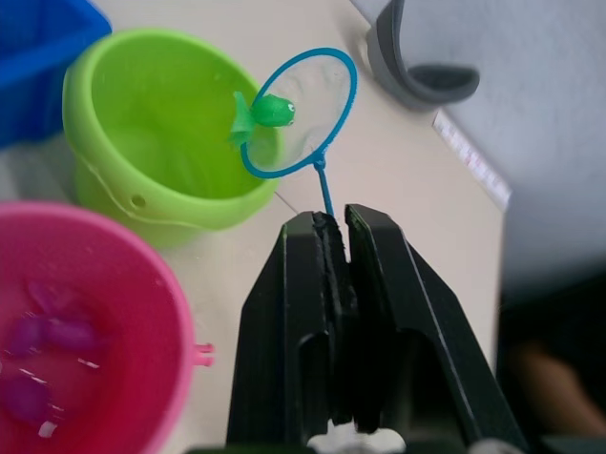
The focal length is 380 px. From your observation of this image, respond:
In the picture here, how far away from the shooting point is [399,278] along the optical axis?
63 mm

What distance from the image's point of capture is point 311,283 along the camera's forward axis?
64 millimetres

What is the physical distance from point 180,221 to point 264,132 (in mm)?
64

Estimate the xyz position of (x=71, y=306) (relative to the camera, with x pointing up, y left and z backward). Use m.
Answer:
(-0.040, 0.117, -0.187)

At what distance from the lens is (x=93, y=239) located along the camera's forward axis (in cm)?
15.8

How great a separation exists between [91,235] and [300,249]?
0.122 meters

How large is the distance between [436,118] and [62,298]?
573 millimetres

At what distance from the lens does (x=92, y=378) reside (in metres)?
0.190

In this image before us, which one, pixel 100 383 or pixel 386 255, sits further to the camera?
pixel 100 383

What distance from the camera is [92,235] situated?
0.510ft

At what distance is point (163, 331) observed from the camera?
0.164 meters

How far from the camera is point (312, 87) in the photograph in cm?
19.4

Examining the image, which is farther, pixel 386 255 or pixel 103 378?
pixel 103 378

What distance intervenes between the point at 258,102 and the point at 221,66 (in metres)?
0.044

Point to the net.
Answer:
(302,113)

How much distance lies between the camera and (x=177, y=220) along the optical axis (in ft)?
0.604

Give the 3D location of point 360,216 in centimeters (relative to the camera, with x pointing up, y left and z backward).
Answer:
(0.2, -1.2, -7.7)

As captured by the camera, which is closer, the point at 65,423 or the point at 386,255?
the point at 386,255

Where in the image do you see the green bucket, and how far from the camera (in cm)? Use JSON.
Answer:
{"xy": [156, 133], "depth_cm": 25.6}
